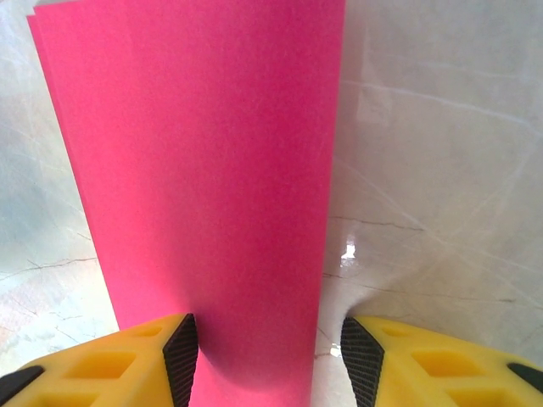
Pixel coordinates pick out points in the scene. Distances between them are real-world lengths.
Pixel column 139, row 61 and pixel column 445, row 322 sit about 10 cm from each other.
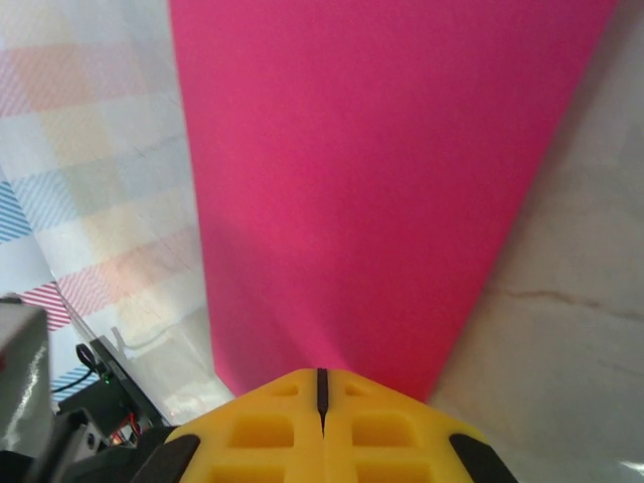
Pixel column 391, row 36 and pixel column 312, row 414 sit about 6 cm from each other.
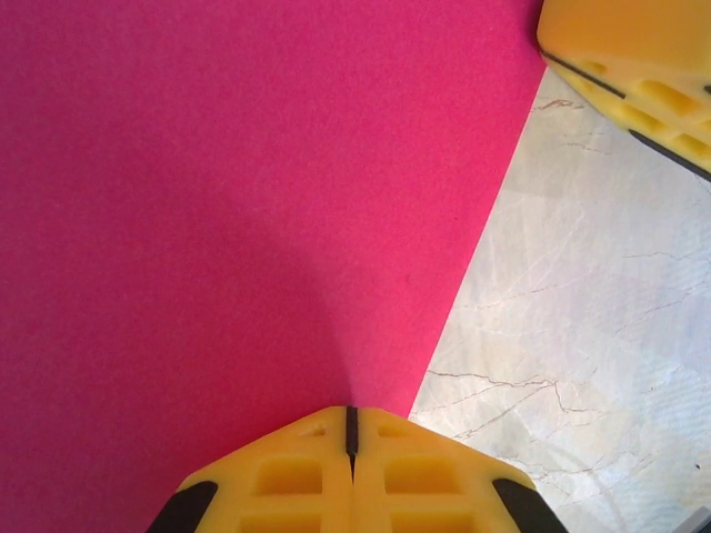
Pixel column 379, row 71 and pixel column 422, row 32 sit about 1 cm from each other.
